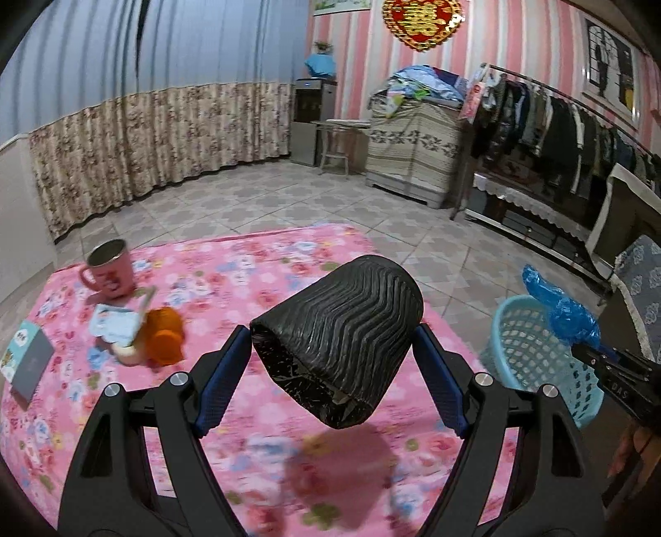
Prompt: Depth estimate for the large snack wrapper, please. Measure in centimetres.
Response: No large snack wrapper in view, so I can't say.

Prompt: From where this photo was taken, how far away is the point at (403,120)? Measure in centimetres.
Response: I'd say 175.6 cm.

Prompt: Please determine how far apart the point at (291,428) and the point at (354,49) are. Measure in centimetres.
Response: That's roughly 306.7 cm.

Prompt: From where this photo was taken, how far away is the pink floral cloth at (248,269)? Measure in centimetres.
Response: It's about 37.8 cm away.

Prompt: Locate a black ribbed cup with one point.
Response: (339,343)

